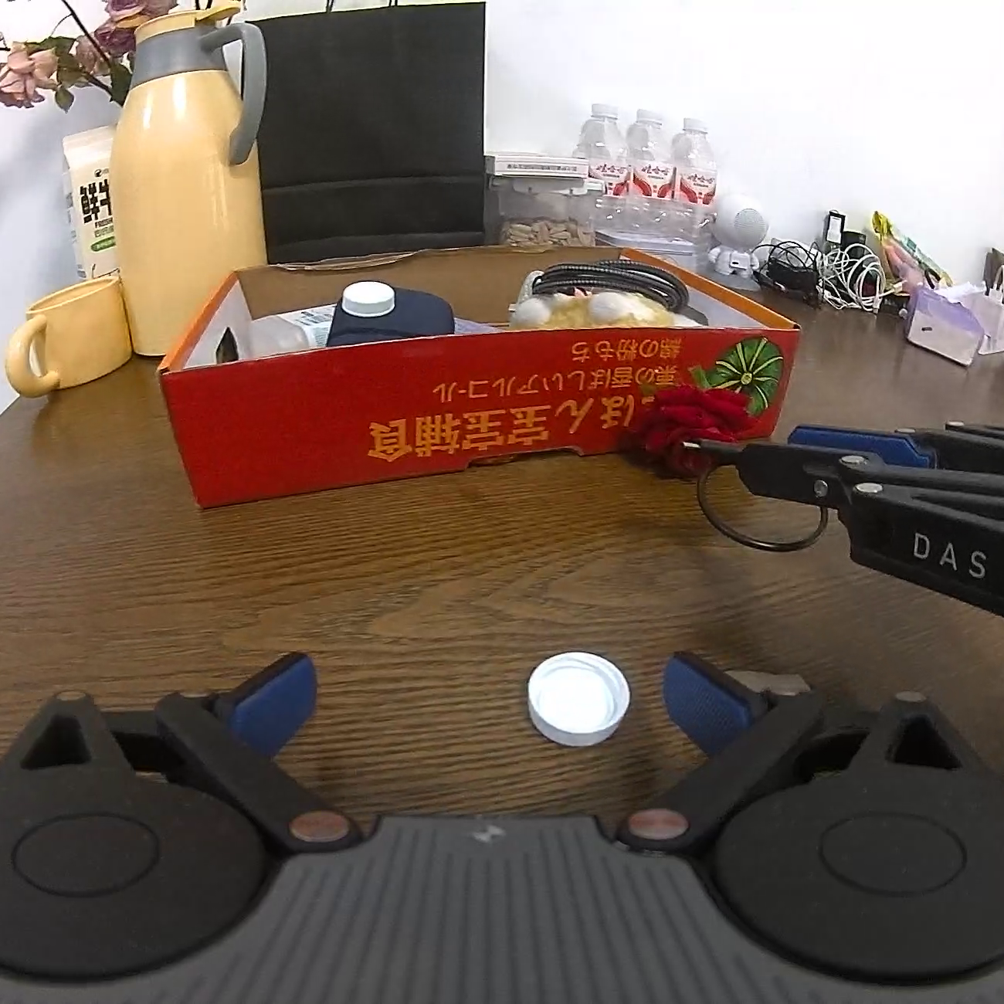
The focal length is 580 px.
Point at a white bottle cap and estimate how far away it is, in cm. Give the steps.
Location: (578, 692)
Endpoints: (528, 698), (629, 698)
Apparent span = 629 − 528 = 101 px
Real span ≈ 3.1 cm
Depth = focal length × real span ÷ apparent span = 580 × 3.1 ÷ 101 = 17.8 cm
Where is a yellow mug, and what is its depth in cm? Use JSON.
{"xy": [76, 329], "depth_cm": 37.1}
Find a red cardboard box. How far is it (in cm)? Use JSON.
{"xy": [316, 419], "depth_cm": 23.8}
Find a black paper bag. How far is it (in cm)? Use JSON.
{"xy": [371, 158], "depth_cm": 49.8}
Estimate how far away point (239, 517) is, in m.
0.25
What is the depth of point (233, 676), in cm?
17.5
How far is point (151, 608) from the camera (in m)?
0.20
